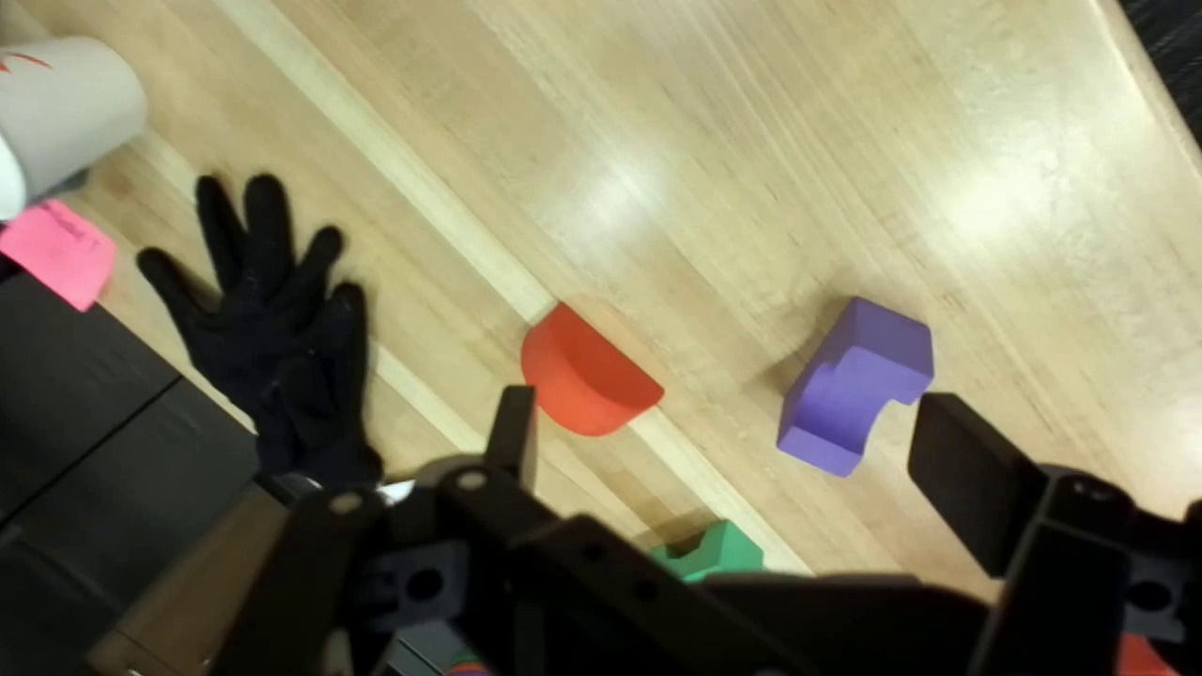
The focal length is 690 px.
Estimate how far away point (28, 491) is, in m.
2.690
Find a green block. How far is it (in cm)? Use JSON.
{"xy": [718, 554], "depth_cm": 42.1}
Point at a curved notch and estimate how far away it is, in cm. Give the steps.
Position in the image: (855, 385)
Edge pixels: (808, 462), (906, 317)
Span in pixels = √((906 - 808)² + (462 - 317)²) = 175 px
Real span ≈ 8.1 cm
Distance = focal length × real span / span in pixels = 690 × 8.1 / 175 = 31.9 cm
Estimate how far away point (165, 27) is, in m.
0.358
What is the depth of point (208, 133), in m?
0.392
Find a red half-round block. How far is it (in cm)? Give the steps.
Position in the image: (587, 370)
Edge pixels: (526, 333), (629, 422)
Span in pixels = √((629 - 526)² + (422 - 333)²) = 136 px
Real span ≈ 7.5 cm
Distance = focal length × real span / span in pixels = 690 × 7.5 / 136 = 38.1 cm
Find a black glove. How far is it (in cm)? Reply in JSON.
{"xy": [283, 348], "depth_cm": 42.3}
